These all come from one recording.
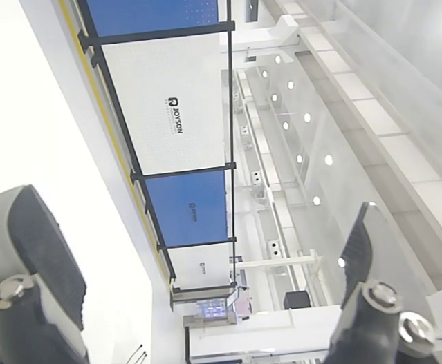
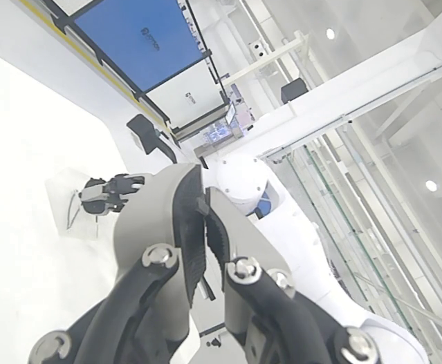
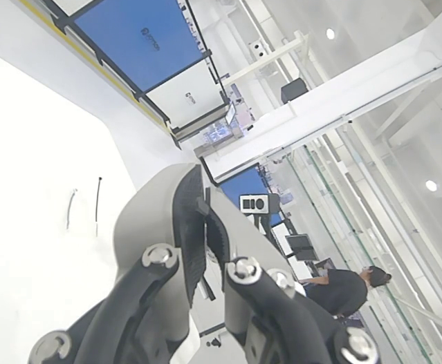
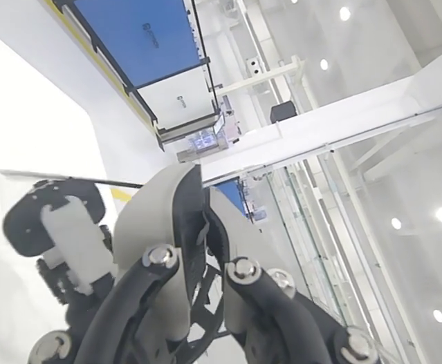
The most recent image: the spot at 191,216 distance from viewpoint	0.11 metres
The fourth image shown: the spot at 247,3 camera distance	4.43 metres
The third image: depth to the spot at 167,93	2.63 metres
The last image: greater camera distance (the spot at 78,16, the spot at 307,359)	the spot at 78,16
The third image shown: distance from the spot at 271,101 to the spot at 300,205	1.54 metres
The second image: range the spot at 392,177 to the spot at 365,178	0.33 metres
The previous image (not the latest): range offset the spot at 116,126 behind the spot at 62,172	1.43 metres
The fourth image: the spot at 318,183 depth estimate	4.66 metres
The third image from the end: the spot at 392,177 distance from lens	4.42 metres
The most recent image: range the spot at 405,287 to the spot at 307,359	4.92 metres
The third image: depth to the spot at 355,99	2.92 metres
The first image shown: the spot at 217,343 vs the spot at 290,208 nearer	the spot at 217,343
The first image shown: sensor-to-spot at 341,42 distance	4.65 metres
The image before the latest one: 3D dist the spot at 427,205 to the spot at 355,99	2.16 metres
